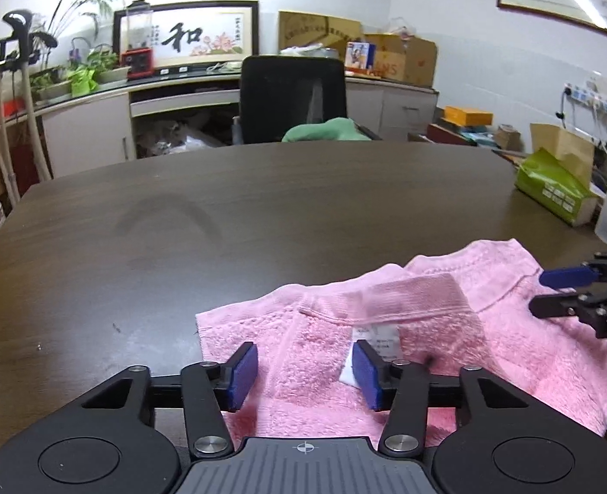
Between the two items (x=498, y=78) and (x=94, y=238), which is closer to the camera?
(x=94, y=238)

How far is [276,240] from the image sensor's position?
280mm

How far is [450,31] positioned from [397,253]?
1987 mm

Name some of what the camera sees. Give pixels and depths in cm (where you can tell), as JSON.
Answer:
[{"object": "pink towel", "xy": [429, 339], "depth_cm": 13.8}, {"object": "white label", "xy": [378, 346]}, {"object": "black chair", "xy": [293, 98], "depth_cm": 128.3}, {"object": "green tissue pack", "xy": [557, 191], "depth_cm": 40.9}, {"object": "dark wooden table", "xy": [257, 217], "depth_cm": 31.4}, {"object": "green cloth", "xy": [326, 130], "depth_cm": 122.9}]

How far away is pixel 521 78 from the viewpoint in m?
1.186

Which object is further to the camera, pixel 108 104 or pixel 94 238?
pixel 108 104

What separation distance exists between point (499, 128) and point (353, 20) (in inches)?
51.72

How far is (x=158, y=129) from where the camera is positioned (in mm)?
1391

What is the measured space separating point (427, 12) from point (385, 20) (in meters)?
0.423

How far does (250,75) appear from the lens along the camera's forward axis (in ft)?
3.858

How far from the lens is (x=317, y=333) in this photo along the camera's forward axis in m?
0.180

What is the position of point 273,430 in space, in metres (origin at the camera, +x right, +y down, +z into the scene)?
(-0.015, 0.085, 0.133)

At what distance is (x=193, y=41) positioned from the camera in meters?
1.571

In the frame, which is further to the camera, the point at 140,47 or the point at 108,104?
the point at 140,47

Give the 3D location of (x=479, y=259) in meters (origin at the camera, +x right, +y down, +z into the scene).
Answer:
(0.165, 0.009, 0.272)

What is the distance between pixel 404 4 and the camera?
5.727 ft

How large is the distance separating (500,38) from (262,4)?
1.423 meters

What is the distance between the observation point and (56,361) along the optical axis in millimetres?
153
